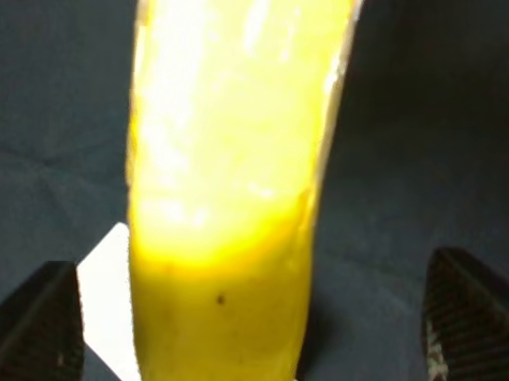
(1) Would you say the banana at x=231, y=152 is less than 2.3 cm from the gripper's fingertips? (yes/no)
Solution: No.
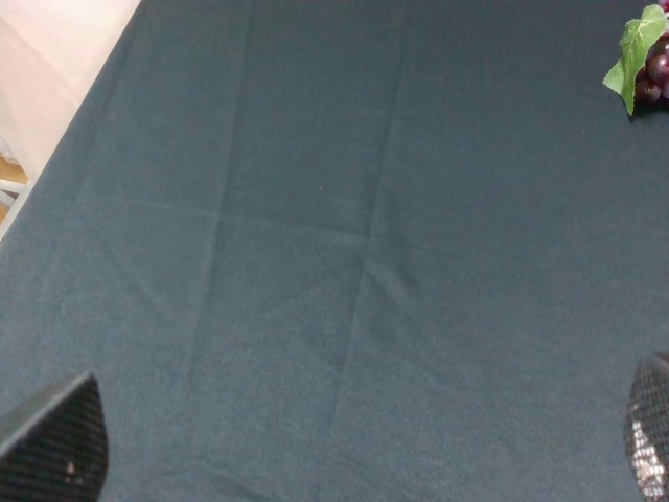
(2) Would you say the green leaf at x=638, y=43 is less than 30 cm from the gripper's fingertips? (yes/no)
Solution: No.
